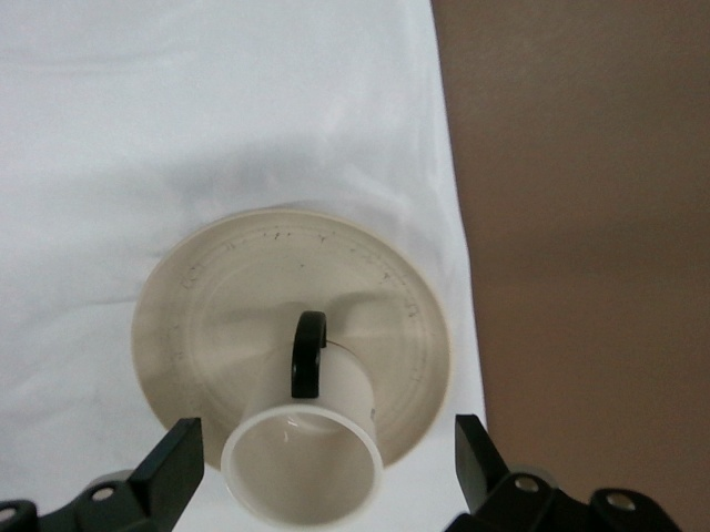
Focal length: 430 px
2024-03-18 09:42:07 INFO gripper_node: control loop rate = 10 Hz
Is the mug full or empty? It looks empty
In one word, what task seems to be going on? Stacking
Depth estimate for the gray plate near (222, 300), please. approximately 30.7 centimetres
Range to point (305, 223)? approximately 28.5 centimetres
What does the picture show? A white mug with a black handle rests on a pale round plate on a white cloth, with two black gripper fingers at the bottom edge and a brown surface to the right.
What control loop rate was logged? 10 Hz
